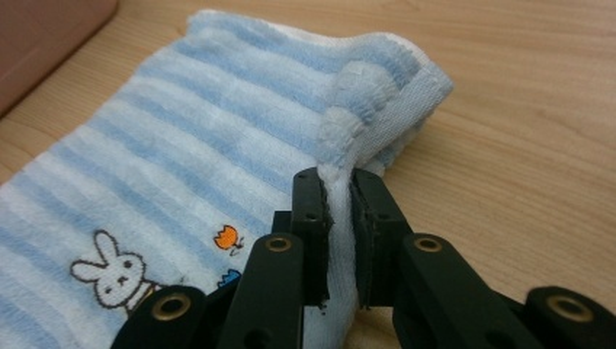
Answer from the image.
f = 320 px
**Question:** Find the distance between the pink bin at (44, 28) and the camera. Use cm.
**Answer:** 18.7

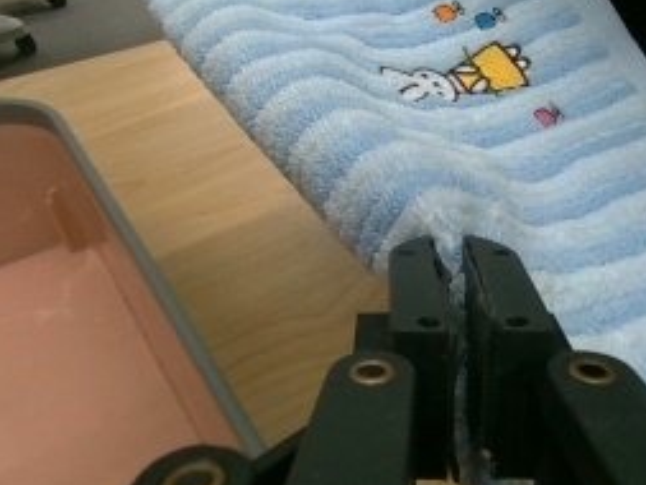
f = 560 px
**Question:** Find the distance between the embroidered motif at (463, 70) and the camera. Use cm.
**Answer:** 18.8

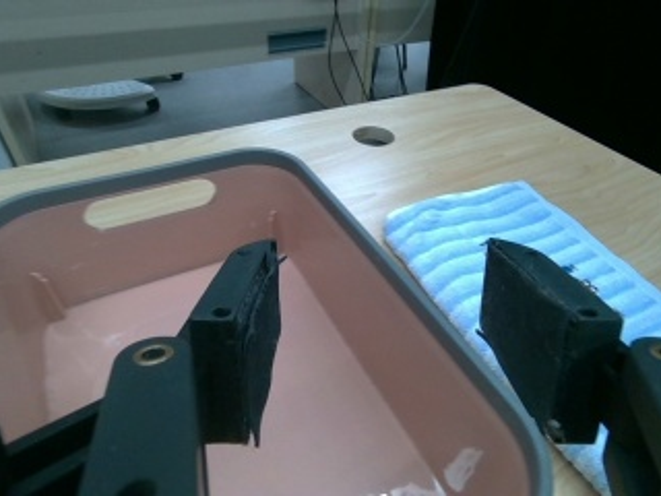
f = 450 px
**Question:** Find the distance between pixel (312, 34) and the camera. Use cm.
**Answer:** 148.7

